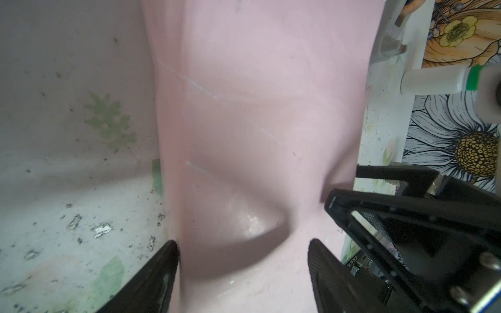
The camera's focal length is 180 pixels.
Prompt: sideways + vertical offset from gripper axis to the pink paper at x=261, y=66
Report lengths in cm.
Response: Right 0.7 cm / up 8.4 cm

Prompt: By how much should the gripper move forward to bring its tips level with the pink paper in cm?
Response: ~1.0 cm

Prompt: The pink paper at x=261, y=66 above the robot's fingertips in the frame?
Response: Yes

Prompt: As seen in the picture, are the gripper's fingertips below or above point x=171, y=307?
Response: Above

